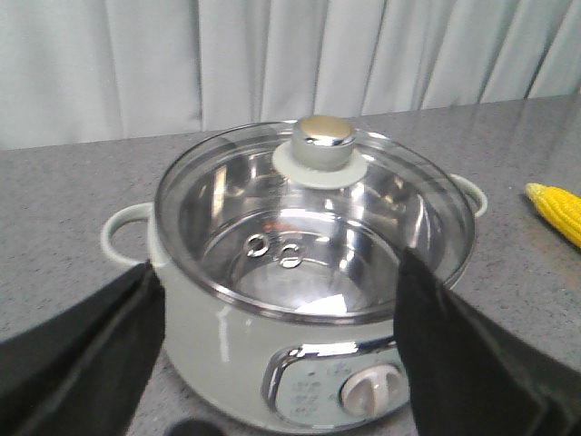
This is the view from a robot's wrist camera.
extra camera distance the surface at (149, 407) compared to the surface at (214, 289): 3.1in
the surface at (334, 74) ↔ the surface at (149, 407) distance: 21.9in
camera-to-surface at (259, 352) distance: 10.3in
